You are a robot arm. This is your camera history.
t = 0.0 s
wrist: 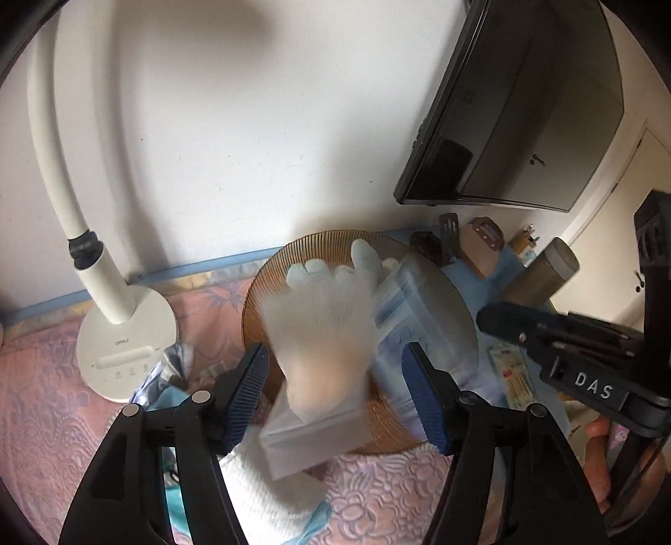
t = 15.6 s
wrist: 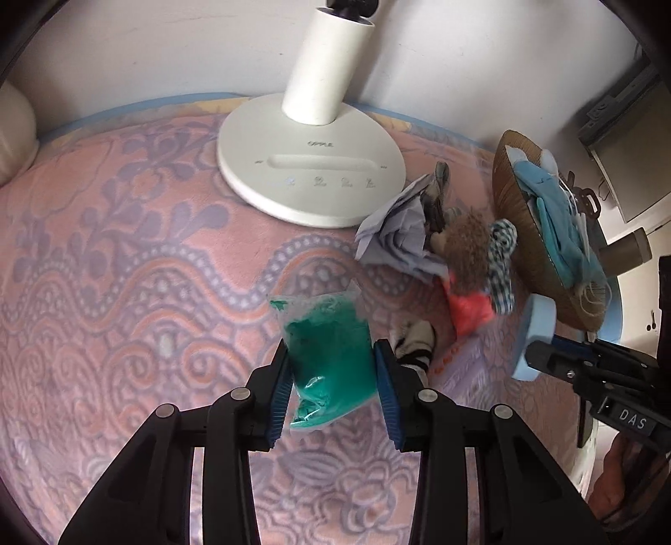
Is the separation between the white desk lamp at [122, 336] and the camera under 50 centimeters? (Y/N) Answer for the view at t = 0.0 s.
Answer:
Y.
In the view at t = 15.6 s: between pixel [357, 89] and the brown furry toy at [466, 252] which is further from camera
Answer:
pixel [357, 89]
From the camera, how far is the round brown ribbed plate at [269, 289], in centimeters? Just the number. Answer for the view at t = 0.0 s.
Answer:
26.8
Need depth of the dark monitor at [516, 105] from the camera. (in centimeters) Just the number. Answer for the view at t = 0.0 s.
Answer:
19.6
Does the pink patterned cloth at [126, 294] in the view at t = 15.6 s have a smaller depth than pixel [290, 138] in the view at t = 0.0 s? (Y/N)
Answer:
Y.
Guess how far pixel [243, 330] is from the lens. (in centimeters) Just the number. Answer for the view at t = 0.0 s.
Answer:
22.5
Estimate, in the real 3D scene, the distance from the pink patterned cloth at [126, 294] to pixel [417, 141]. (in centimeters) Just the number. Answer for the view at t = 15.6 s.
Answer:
30.1
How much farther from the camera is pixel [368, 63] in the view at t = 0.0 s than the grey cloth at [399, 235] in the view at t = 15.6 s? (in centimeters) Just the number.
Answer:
6.5
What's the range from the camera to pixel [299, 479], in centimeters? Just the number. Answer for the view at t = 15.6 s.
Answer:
11.6
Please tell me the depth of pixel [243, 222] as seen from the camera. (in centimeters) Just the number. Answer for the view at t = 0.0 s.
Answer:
32.8
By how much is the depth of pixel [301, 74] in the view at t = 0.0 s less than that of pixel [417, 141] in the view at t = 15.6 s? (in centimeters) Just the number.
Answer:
5.1
